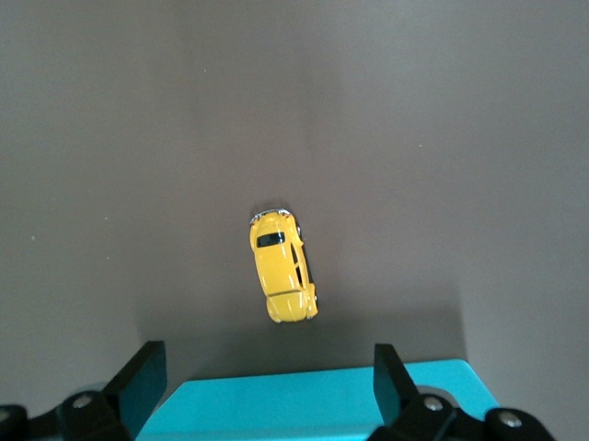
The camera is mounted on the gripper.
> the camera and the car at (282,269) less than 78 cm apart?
yes
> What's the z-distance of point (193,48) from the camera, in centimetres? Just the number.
32
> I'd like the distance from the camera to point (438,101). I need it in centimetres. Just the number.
30
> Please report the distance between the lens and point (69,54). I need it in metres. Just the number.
0.34
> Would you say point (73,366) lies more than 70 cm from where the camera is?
no
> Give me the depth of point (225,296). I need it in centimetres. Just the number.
36
